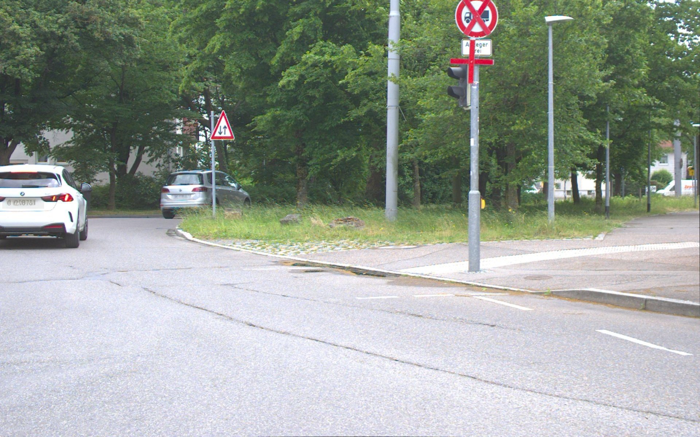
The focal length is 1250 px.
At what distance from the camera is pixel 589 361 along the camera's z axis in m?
9.82

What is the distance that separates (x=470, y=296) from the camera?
1461 centimetres

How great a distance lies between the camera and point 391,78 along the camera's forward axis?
28338mm

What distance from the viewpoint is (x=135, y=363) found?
945 cm

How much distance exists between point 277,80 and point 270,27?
5.50 feet

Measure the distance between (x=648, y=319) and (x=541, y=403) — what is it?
4962 millimetres

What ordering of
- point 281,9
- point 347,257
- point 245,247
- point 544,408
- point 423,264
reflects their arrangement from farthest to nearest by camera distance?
point 281,9 > point 245,247 > point 347,257 > point 423,264 > point 544,408

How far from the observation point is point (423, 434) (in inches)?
272

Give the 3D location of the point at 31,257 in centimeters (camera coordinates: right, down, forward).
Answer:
(-506, 69, 1996)

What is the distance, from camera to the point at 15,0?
132 feet

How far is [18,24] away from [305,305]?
2821 centimetres

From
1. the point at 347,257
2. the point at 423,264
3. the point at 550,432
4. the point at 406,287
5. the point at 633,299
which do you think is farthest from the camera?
the point at 347,257

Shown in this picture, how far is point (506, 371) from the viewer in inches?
365

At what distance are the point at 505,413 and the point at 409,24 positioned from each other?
1949cm

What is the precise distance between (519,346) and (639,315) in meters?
2.84

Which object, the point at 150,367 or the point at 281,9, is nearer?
the point at 150,367

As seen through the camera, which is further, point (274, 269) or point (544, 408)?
point (274, 269)

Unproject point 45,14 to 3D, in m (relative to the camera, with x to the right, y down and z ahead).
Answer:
(-9.82, -6.45, 40.58)

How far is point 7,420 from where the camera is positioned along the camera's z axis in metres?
7.36

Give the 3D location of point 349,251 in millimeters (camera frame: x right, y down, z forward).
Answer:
(24, 625, 20902)

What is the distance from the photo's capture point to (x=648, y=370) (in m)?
9.41

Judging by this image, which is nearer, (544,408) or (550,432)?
(550,432)

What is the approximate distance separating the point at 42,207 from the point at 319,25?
11.0 metres
